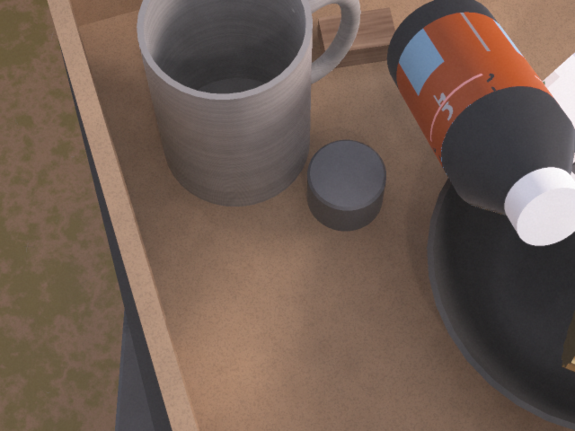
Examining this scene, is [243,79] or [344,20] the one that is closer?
[344,20]

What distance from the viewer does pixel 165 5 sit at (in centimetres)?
53.8

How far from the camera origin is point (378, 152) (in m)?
0.611

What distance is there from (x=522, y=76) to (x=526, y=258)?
134 mm

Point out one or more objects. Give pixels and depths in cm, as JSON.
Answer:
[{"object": "cylinder", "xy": [346, 185], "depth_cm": 57.1}, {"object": "mug", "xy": [234, 57], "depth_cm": 60.7}]

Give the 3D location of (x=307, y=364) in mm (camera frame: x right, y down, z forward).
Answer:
(10, 74, 563)

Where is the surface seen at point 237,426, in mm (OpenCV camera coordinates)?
(-24, 103, 550)

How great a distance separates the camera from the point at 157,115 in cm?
55.4

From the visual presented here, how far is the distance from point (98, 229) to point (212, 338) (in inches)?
37.06

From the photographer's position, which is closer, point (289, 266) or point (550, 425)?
point (550, 425)

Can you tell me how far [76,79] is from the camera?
1.626ft

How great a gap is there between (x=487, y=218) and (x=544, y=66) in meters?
0.110

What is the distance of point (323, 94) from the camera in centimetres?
62.6

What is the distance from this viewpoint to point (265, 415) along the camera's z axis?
55.2 cm

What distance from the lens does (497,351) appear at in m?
0.548

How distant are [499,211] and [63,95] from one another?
1.183m

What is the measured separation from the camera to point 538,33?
64.2 centimetres

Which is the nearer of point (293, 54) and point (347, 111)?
point (293, 54)
